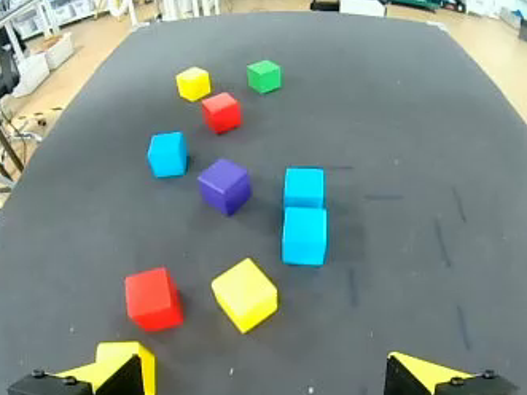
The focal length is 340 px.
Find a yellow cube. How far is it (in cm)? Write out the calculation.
Location: (242, 290)
Opposite edges: (224, 309), (267, 279)
Size in pixels = sqrt((267 - 224)^2 + (309 - 279)^2) = 52 px
True size: about 3.3 cm
Depth = focal length * true size / size in pixels = 340 * 3.3 / 52 = 21.6 cm
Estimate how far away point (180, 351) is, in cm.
21.5
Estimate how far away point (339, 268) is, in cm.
24.9
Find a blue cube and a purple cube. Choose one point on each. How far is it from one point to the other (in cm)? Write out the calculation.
Blue cube: at (306, 231), depth: about 23.3 cm
Purple cube: at (225, 183), depth: about 26.0 cm
Offset across the image: about 7.2 cm
Depth offset = 26.0 - 23.3 = 2.7 cm
Total distance = sqrt(offset across the image^2 + depth offset^2) = sqrt(7.2^2 + 2.7^2) = 7.7 cm
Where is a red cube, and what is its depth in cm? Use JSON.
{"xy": [150, 292], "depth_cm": 20.8}
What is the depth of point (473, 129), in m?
0.349
